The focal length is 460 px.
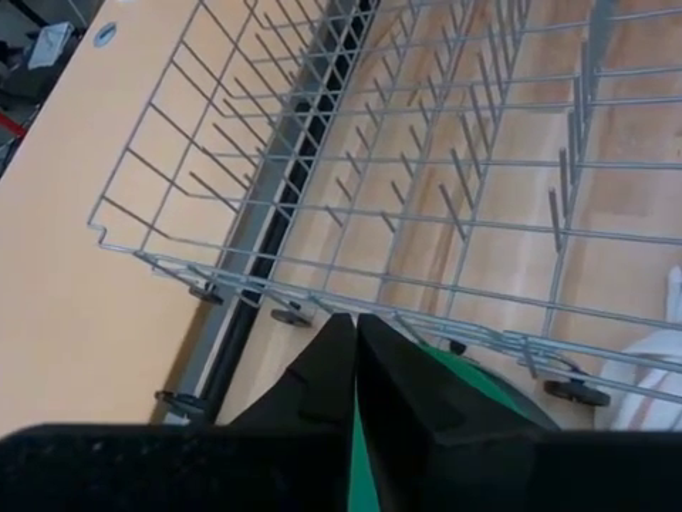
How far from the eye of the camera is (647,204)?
1.385ft

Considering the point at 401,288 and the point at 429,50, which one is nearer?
the point at 401,288

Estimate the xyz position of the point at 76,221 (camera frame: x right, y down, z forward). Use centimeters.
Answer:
(-47.2, -6.2, 77.8)

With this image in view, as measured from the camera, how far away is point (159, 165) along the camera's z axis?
739 millimetres

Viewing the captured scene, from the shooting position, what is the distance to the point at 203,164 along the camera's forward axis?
2.276 feet

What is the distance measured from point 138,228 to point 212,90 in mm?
261

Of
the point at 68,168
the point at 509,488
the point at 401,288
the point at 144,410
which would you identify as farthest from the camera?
the point at 68,168

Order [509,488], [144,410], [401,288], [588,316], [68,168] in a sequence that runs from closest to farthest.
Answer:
1. [509,488]
2. [588,316]
3. [401,288]
4. [144,410]
5. [68,168]

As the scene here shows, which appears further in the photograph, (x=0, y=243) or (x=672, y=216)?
(x=0, y=243)

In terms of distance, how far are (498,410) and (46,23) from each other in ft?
12.074

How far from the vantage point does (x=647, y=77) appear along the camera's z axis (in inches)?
18.48

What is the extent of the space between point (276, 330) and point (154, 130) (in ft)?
1.575

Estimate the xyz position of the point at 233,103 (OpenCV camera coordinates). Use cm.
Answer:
(-17.1, -24.2, 71.8)

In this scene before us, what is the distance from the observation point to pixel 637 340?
367mm

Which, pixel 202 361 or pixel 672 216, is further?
pixel 202 361

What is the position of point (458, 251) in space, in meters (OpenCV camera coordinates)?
(0.116, -0.005, 0.474)

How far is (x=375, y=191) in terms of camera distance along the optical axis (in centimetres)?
54.4

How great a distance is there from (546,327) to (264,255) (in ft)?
1.015

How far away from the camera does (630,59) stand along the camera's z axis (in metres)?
0.484

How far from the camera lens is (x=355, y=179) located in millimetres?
562

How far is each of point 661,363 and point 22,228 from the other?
100.2 centimetres

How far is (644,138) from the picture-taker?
44.6 cm

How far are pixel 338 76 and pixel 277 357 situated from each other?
390 millimetres
